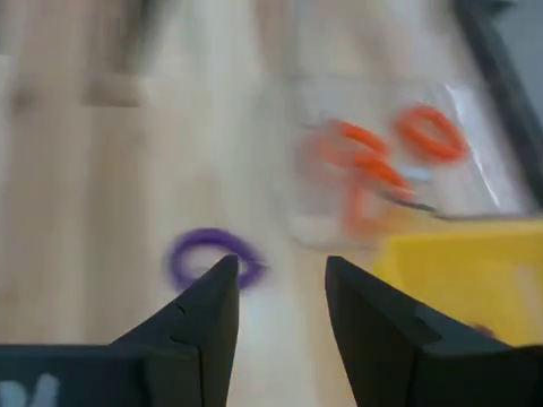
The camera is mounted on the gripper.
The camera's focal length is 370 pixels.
Q1. Suppose the image is cut in two down the middle and only the left piece is saved. Is the part of the yellow basket at 509,275 in the saved piece?
A1. no

Q2. Turned upside down by a half turn, would the image show the yellow basket at 509,275 in its left half?
A2. yes

